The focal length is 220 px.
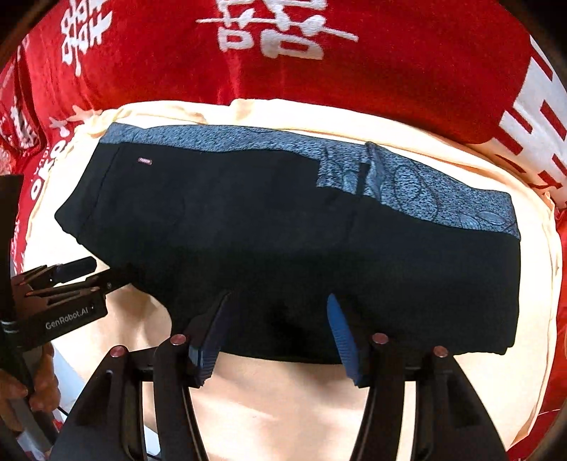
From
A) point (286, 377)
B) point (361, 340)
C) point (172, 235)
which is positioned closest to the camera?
point (361, 340)

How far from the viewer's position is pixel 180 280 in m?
0.19

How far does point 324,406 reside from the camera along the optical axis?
0.14 meters

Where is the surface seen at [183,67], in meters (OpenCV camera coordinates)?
(-0.124, -0.223, 0.196)

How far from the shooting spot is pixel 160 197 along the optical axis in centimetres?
22.1

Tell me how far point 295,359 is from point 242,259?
9.5cm

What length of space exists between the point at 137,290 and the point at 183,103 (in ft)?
0.84

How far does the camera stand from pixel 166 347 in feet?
0.23

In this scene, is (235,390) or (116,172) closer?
(235,390)

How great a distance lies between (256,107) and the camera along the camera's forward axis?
0.23 metres

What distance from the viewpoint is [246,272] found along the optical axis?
18.2 cm

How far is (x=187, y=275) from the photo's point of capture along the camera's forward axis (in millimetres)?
189

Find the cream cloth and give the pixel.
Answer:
(532, 354)

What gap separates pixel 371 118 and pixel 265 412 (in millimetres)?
323

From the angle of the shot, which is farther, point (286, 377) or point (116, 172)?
point (116, 172)

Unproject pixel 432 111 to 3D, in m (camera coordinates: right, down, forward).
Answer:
(0.174, -0.146, 0.168)

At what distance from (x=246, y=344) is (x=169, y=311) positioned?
81mm

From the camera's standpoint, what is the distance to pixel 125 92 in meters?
0.23
